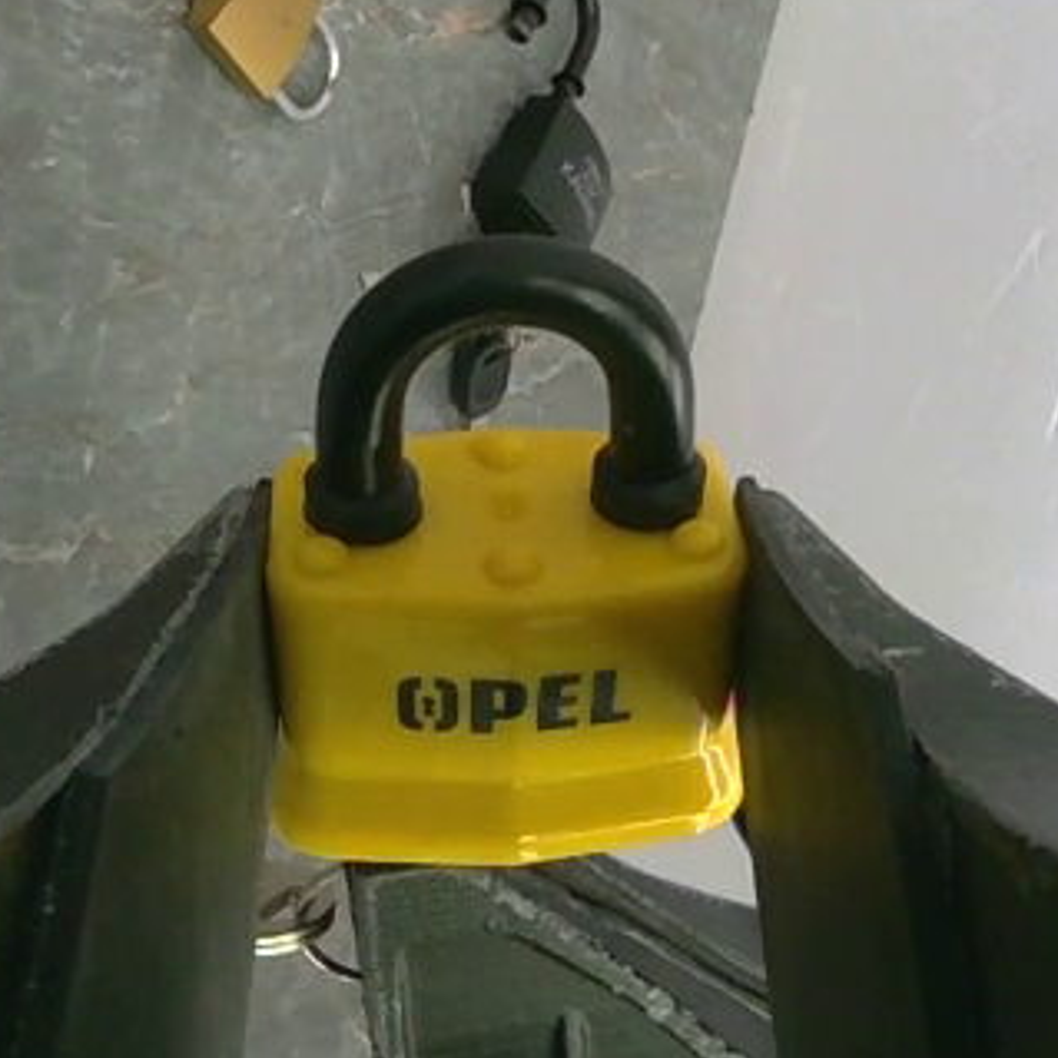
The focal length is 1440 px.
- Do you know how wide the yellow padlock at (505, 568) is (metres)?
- About 0.043 metres.
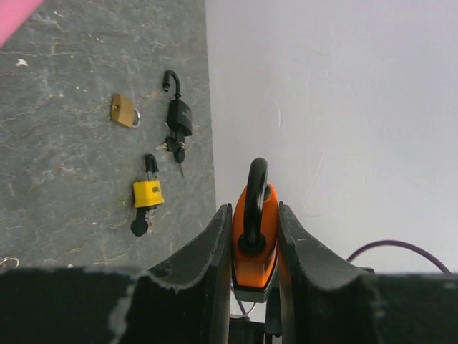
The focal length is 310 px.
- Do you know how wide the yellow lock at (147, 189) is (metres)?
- About 0.037 metres.
